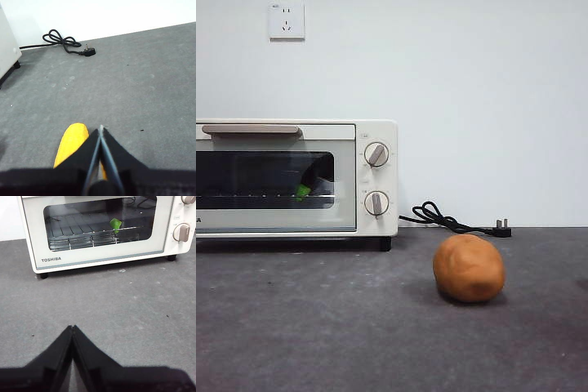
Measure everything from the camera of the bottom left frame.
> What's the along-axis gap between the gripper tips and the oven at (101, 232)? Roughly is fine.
0.31 meters.
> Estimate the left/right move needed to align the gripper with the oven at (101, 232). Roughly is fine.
Right 0.06 meters.
